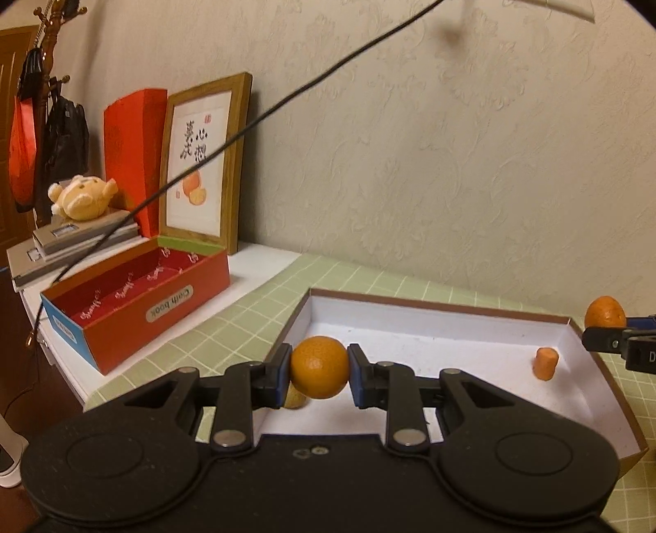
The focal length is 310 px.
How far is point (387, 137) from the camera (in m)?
0.437
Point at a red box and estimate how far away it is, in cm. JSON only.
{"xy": [135, 119], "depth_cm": 54.8}
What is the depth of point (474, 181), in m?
0.401
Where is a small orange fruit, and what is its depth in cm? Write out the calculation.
Pixel: (320, 359)
Endpoints: (319, 335), (319, 398)
Span in pixels = 398 − 335 = 63 px
Physical span ≈ 2.9 cm
Depth = focal length × physical span ÷ span in pixels = 310 × 2.9 ÷ 63 = 14.3 cm
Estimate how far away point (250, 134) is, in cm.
54.6
